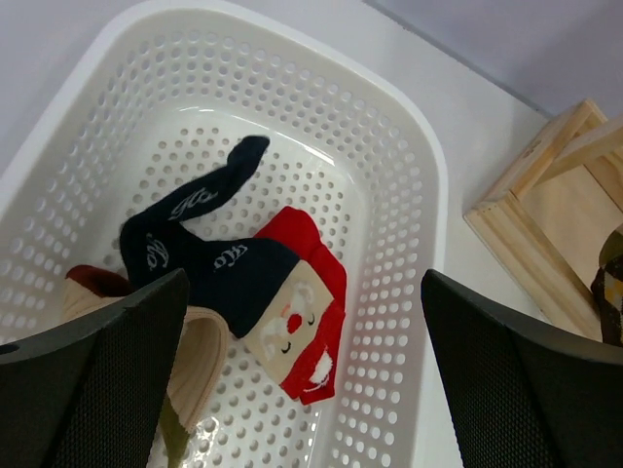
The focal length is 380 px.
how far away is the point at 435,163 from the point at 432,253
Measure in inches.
2.7 inches
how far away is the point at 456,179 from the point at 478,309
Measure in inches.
12.7 inches
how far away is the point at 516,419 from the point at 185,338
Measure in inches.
6.8 inches
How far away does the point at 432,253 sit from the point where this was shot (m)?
0.251 meters
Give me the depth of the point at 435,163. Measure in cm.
27.4 centimeters
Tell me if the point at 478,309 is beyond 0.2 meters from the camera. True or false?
false
